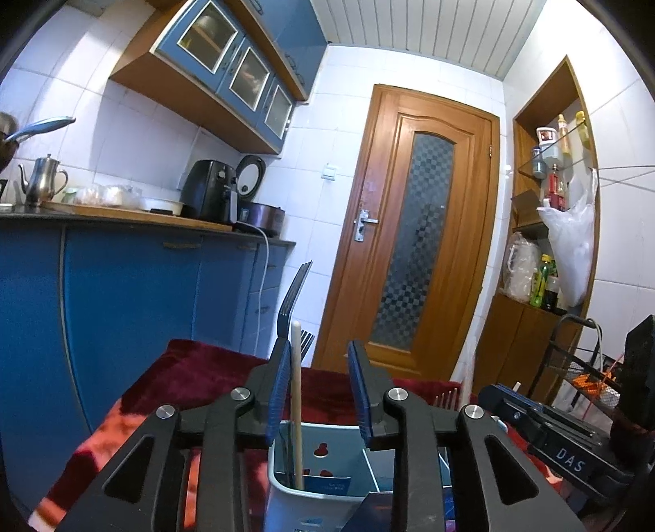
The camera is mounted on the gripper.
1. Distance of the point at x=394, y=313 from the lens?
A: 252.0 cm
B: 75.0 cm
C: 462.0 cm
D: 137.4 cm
D
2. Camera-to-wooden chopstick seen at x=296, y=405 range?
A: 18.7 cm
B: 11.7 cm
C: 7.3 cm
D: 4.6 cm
B
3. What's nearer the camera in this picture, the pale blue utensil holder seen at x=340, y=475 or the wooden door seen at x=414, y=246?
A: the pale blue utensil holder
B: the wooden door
A
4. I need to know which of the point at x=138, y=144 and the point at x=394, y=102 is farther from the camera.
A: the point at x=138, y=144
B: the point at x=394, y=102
B
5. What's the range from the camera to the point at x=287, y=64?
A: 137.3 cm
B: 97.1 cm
B
